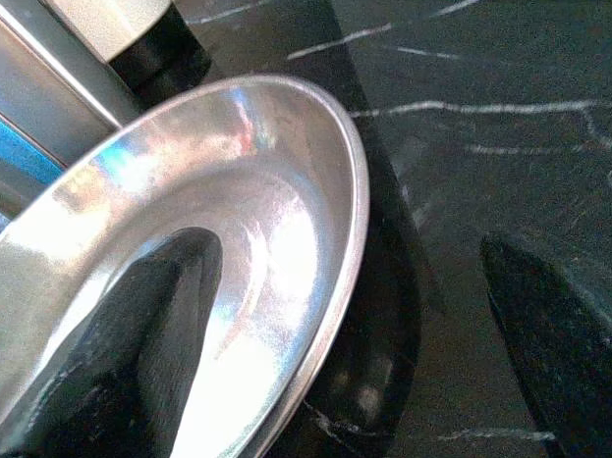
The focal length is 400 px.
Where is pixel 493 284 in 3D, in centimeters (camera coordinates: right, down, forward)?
(4.3, 1.3, 9.0)

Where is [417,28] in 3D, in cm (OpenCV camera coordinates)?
(5.6, -10.1, 19.4)

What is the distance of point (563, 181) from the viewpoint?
118mm

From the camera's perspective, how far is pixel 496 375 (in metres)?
0.096

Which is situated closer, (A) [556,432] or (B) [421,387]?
(A) [556,432]

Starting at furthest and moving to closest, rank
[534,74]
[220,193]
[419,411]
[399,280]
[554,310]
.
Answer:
[220,193]
[534,74]
[399,280]
[419,411]
[554,310]

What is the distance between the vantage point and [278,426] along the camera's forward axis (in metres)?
0.077

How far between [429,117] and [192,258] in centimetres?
11.8

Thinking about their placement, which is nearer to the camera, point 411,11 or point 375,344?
point 375,344

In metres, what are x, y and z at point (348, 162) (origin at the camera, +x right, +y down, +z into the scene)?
(0.012, -0.019, 0.108)

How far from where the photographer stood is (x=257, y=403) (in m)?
0.117

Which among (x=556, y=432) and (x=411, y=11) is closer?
(x=556, y=432)

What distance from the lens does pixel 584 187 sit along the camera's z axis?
0.376ft

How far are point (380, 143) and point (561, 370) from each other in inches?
4.26

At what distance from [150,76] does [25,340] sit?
217mm

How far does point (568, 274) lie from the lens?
0.225 feet

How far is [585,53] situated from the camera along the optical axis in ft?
0.464

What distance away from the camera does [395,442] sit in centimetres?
9.7

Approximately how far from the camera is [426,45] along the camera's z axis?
0.601 feet

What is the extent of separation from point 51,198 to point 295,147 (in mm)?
131

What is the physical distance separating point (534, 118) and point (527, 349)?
0.091m

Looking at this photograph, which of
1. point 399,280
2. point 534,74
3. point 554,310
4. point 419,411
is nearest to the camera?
point 554,310
